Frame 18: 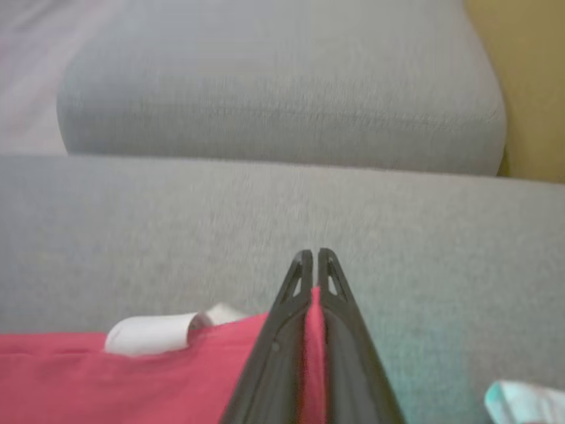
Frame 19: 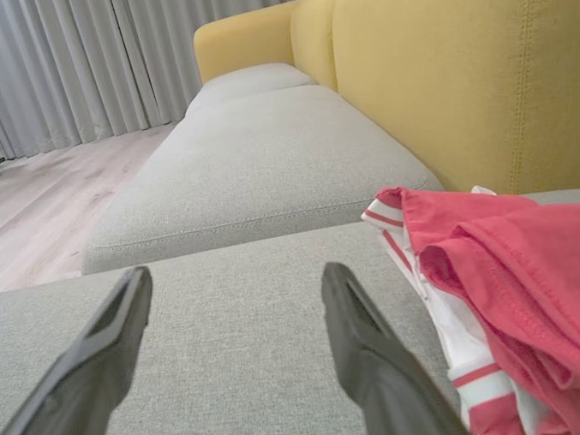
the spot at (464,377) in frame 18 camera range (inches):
4.4
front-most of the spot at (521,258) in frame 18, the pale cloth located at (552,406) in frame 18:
pale cloth located at (552,406) in frame 18
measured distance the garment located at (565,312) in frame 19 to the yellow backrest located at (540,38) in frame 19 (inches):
17.4
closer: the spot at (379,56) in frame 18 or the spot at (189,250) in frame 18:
spot at (189,250) in frame 18
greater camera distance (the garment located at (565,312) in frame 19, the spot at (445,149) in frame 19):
spot at (445,149) in frame 19
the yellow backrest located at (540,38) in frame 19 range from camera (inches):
20.0
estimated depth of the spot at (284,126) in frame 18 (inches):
12.2
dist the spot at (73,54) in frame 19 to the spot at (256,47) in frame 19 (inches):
66.8
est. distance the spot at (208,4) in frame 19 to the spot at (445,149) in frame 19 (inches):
123.8
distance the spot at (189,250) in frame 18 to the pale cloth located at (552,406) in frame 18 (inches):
6.6
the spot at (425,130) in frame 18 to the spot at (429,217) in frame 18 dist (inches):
6.1
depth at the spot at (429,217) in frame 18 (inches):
7.0
